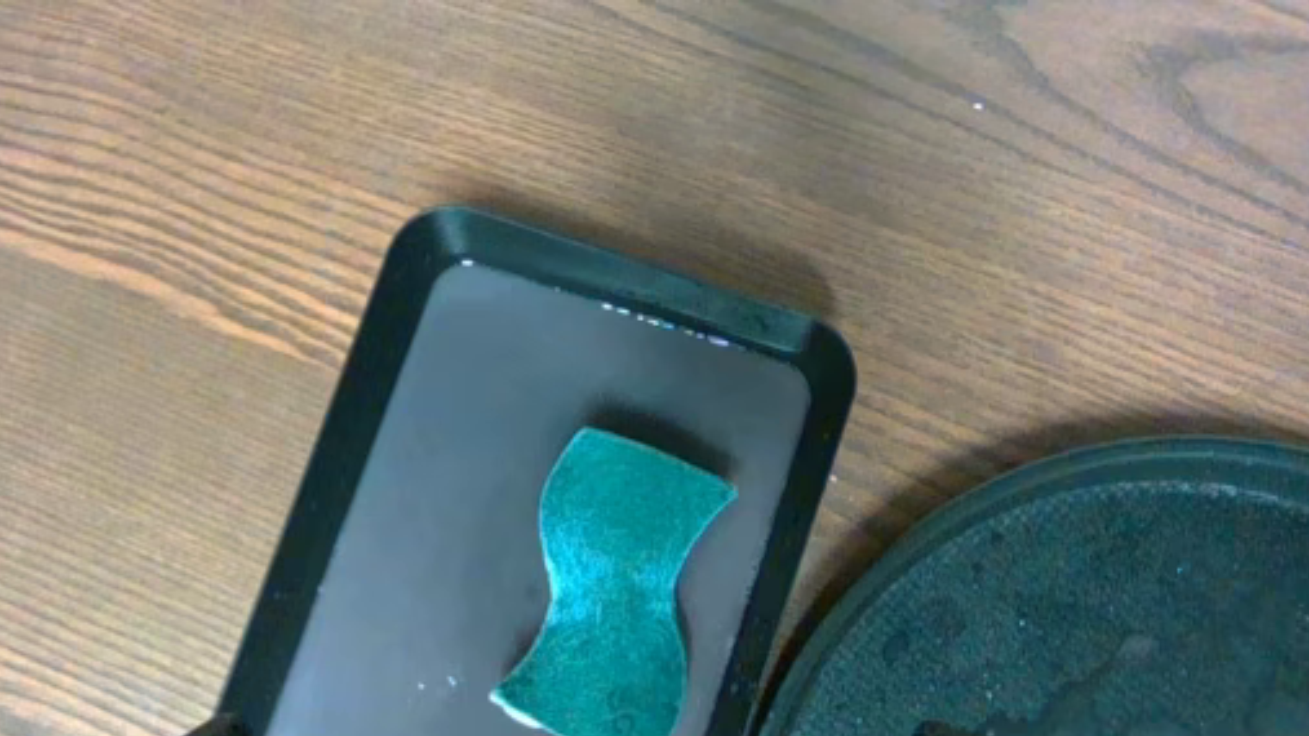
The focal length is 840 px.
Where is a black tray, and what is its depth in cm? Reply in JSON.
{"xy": [530, 339], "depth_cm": 36.1}
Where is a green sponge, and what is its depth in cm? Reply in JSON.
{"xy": [628, 504], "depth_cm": 32.0}
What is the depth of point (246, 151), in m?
0.381
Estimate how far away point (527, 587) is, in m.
0.349
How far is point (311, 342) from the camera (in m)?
0.368
